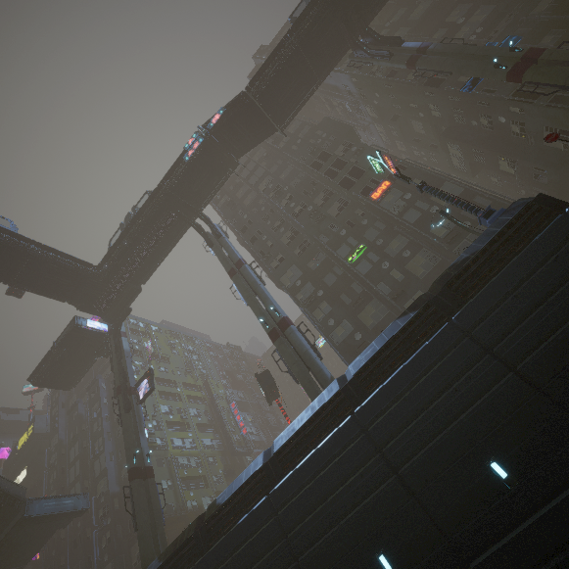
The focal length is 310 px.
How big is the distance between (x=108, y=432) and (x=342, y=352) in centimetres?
3763

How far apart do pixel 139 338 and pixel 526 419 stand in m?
61.6

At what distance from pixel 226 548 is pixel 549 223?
68.9 feet

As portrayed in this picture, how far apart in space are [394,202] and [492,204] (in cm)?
760

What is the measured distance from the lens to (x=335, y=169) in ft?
117

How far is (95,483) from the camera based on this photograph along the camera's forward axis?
39936mm

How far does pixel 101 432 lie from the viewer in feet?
143

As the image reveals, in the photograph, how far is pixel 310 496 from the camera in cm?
1421

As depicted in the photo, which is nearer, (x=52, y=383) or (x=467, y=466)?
(x=467, y=466)

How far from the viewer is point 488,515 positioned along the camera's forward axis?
10863 millimetres

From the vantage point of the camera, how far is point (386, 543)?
12170mm

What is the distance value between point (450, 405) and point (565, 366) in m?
3.95

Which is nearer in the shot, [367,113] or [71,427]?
[367,113]

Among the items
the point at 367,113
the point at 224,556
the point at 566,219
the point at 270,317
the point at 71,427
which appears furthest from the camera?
the point at 71,427

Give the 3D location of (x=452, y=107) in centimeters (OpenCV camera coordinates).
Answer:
(1664, -1760, 3166)

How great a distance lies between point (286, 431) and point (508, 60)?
2831 cm

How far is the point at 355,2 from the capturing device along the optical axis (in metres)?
29.2

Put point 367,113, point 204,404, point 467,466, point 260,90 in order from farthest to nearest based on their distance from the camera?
point 204,404 → point 367,113 → point 260,90 → point 467,466

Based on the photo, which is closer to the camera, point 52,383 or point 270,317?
point 270,317

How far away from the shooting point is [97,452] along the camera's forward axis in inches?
1646

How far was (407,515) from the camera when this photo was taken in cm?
1211

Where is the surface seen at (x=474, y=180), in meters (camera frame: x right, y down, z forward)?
(23.68, -13.01, 40.04)

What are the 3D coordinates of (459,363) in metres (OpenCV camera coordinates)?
(7.00, 3.17, 12.82)
